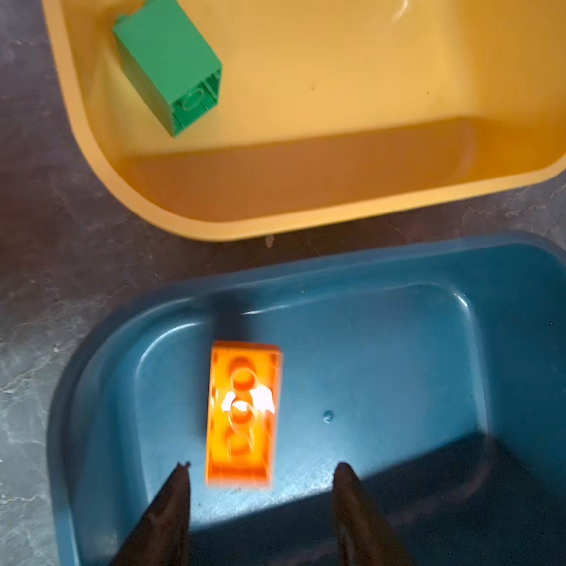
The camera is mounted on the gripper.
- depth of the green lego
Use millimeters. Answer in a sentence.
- The camera is 148 mm from the green lego.
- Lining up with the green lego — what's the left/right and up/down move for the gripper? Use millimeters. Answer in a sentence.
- 40 mm to the left and 107 mm up should do it.
